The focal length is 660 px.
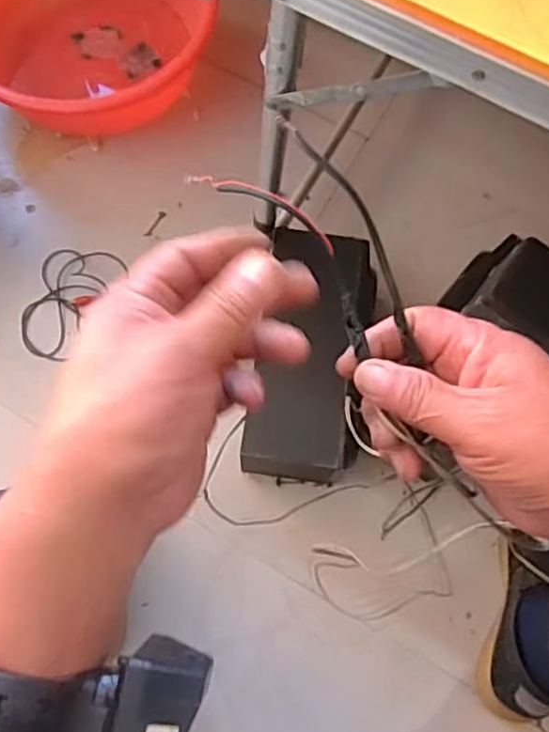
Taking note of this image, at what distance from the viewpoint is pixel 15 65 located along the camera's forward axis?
0.921 metres

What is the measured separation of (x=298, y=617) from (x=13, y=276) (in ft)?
1.822

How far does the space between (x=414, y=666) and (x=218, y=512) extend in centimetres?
28.1

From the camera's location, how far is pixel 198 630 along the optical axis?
2.482 ft

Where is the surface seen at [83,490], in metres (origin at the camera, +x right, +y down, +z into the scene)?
(-0.068, 0.044, 0.234)

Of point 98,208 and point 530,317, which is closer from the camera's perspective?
point 530,317

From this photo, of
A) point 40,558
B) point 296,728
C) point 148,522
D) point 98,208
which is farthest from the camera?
point 98,208

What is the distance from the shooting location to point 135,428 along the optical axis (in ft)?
0.784

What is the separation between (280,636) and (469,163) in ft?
2.226

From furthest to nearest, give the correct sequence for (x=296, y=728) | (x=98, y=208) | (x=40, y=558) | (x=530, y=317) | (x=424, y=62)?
(x=98, y=208) → (x=296, y=728) → (x=530, y=317) → (x=424, y=62) → (x=40, y=558)

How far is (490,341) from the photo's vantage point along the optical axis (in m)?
0.298

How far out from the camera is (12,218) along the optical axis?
87.7 centimetres

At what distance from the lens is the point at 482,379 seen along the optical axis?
295 mm

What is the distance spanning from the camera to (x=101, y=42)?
0.974 metres

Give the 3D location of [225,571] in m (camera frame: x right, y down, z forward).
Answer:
(-0.057, 0.238, 0.769)

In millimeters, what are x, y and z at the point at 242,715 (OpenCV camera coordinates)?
(-36, 384, 737)

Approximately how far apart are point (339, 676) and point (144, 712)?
1.873ft

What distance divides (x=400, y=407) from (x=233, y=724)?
585 millimetres

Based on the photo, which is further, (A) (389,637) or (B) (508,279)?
(A) (389,637)

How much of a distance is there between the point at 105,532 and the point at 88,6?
0.993 meters

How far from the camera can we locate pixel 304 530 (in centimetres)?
79.5

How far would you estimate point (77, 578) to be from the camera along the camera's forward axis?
23.7 centimetres

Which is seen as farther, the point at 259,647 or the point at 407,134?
the point at 407,134
